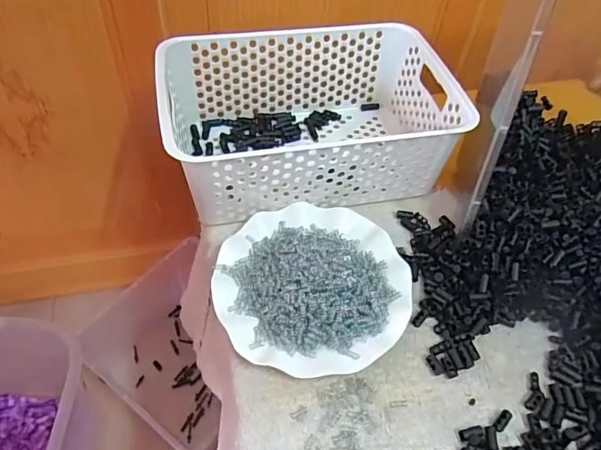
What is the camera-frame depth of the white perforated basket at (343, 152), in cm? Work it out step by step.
Opposite edges: (161, 139), (478, 111)
Actual span across the view ≈ 36.4 cm
Apparent span = √((478 - 161)² + (139 - 111)²) = 318 px
Focal length ≈ 480 px
Depth = focal length · actual span / apparent span = 480 · 36.4 / 318 = 54.9 cm
